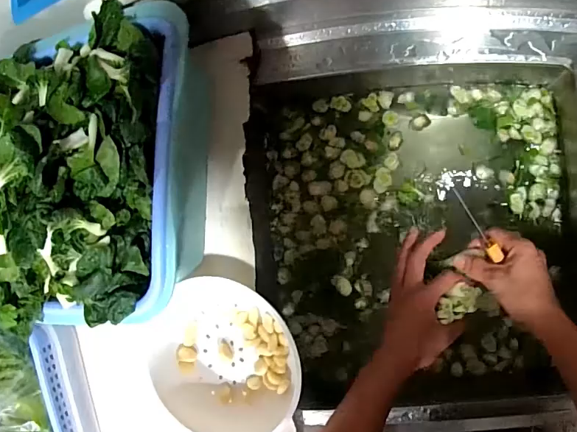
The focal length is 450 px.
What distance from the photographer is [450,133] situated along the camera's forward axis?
76.7 cm

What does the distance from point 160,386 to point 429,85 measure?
0.584 metres

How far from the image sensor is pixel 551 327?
1.290ft

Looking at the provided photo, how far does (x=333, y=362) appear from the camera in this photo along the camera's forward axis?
70.1 cm

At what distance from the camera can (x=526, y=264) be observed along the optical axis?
17.05 inches

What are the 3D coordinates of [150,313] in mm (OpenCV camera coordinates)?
(-151, 97, 463)

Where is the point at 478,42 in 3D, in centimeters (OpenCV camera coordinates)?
(23.1, -23.9, 52.9)

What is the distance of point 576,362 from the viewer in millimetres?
361

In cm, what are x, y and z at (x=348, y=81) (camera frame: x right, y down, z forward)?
(8.7, -21.8, 70.6)

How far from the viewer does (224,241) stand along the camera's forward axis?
59.8 cm

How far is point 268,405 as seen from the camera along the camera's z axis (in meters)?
0.570

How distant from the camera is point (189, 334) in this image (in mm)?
608

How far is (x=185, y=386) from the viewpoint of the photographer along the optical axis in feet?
1.951
